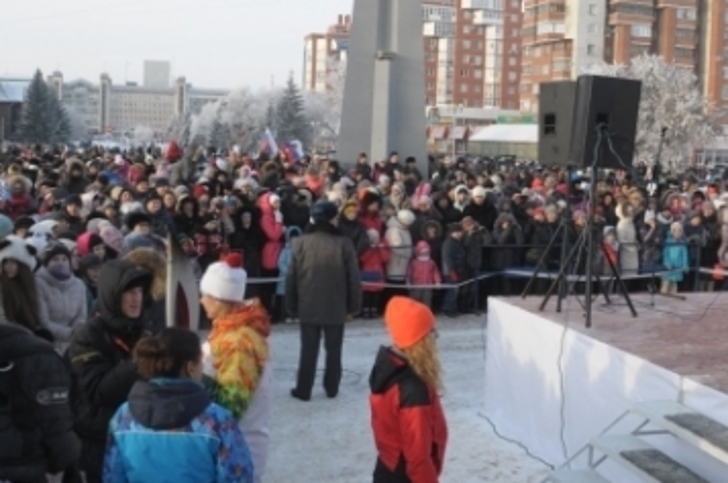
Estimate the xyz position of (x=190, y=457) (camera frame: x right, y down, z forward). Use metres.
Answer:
(-0.66, 0.83, 3.73)

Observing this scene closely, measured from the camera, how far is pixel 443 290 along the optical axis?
42.1ft

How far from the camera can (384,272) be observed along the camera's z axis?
481 inches

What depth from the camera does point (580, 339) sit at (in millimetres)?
7008

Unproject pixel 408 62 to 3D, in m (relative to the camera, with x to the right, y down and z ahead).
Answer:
(0.94, -3.75, 19.54)

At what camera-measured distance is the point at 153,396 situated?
371 centimetres

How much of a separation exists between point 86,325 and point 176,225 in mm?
6338

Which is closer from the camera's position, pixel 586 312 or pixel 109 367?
pixel 109 367

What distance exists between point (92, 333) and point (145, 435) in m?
1.08

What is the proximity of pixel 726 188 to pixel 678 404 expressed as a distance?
57.7 ft

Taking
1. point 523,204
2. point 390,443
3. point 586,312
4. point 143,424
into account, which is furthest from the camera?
point 523,204

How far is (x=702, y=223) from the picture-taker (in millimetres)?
13952

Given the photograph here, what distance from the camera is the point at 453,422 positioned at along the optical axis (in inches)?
326

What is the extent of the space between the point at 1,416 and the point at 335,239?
18.9ft

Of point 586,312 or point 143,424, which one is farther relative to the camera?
point 586,312

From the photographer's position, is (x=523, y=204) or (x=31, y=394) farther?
(x=523, y=204)

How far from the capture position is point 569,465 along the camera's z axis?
6399 mm

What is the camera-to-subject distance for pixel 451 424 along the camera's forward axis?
27.0 ft

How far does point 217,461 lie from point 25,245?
186 inches

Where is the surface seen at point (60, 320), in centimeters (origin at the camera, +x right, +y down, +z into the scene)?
(-234, 61, 750)

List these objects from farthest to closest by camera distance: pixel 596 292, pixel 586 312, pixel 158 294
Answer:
pixel 596 292, pixel 586 312, pixel 158 294

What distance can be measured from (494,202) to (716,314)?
6.25 metres

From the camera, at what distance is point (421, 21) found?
64.2 feet
